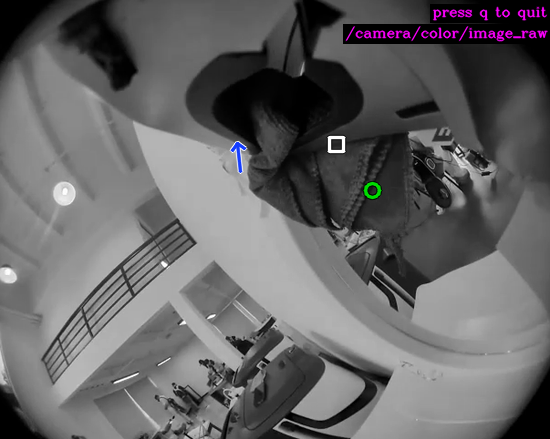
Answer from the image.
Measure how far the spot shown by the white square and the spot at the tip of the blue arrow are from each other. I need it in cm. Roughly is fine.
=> about 5 centimetres
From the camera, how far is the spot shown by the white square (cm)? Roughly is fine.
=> about 7 centimetres
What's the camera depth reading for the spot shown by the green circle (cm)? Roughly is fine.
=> about 7 centimetres
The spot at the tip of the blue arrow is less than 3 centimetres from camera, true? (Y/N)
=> N
